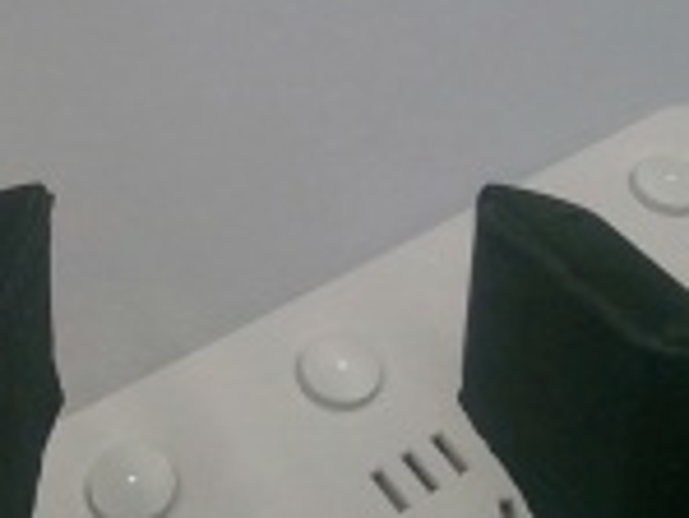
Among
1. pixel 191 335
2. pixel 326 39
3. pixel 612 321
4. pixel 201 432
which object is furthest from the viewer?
pixel 326 39

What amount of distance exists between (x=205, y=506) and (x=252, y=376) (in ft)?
0.084

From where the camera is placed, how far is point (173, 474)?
0.539ft

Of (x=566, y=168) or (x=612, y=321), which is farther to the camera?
(x=566, y=168)

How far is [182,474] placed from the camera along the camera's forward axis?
166 millimetres

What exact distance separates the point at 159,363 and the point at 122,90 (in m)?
0.085

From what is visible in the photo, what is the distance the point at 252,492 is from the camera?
16.6 centimetres

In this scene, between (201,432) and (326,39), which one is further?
(326,39)

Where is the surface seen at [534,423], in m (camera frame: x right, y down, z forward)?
(0.016, 0.014, 0.093)

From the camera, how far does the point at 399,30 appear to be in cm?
29.4

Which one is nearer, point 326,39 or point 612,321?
point 612,321

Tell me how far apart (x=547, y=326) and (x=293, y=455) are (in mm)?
90

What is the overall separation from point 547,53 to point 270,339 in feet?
0.497

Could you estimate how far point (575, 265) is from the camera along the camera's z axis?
0.089 meters

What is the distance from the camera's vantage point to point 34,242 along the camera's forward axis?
8.9 centimetres

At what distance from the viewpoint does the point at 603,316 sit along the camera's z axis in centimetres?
8.2

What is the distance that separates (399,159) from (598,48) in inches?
3.06

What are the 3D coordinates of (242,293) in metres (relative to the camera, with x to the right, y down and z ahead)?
(-0.024, 0.008, 0.229)

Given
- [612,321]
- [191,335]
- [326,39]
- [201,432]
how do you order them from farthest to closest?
[326,39] > [191,335] > [201,432] > [612,321]

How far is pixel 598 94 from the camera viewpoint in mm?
289

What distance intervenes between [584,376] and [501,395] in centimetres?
1.5

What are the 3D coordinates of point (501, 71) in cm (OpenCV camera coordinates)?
(4.2, -5.2, 28.9)

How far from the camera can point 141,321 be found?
0.220 metres
